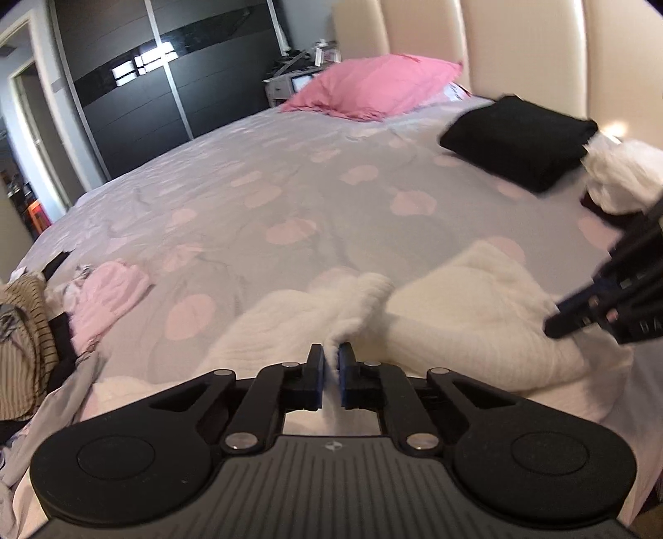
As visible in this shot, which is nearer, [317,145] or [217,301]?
[217,301]

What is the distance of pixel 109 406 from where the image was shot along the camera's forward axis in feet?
0.66

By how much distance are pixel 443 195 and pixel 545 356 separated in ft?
1.01

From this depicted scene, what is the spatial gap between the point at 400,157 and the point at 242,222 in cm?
31.8

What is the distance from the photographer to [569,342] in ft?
0.53

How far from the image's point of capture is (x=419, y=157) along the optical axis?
1.775 feet

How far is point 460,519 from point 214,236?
48.4 cm

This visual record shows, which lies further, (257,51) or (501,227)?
(257,51)

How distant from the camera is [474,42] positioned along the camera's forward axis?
0.76 meters

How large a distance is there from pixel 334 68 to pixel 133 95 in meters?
1.67

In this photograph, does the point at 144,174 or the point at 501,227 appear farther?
the point at 144,174

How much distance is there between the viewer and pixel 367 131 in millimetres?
724

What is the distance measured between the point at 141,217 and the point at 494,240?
0.73 meters

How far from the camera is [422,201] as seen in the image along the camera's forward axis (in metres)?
0.42

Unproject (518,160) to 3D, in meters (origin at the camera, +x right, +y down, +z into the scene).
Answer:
(0.279, -0.176, 0.384)

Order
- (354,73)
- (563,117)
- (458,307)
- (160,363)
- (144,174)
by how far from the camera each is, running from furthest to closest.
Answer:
(144,174)
(354,73)
(563,117)
(160,363)
(458,307)

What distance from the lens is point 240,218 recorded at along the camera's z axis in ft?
1.60

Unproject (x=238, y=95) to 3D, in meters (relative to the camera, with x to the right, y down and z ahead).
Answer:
(-0.739, -1.415, 2.043)

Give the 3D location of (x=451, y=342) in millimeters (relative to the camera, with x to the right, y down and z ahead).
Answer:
(70, 39, 172)

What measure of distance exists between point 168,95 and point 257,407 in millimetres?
2522

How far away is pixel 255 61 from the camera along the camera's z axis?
1943 mm

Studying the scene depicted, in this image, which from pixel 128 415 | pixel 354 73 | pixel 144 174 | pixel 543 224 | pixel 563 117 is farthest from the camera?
pixel 144 174

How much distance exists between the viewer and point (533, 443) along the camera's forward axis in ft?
0.17
